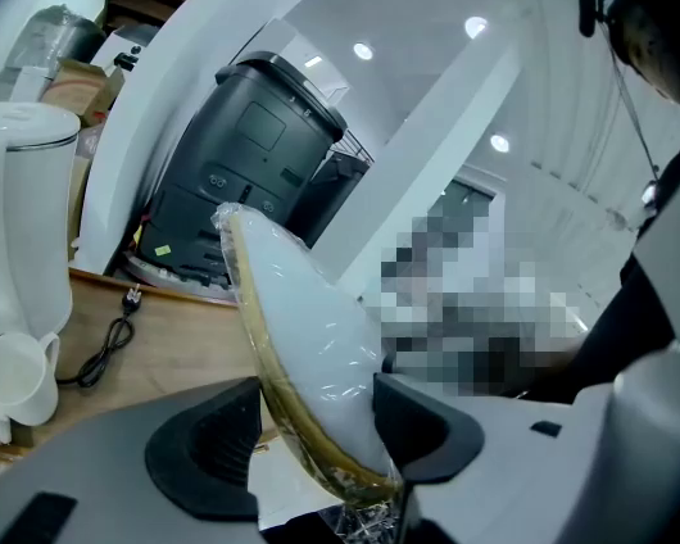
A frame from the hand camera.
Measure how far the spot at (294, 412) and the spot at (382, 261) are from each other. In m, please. 0.788 m.
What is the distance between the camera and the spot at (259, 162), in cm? 63.6 cm.
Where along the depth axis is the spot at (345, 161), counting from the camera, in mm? 1058 mm.
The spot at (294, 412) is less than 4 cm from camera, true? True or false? False.
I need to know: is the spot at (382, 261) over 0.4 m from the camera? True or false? True.
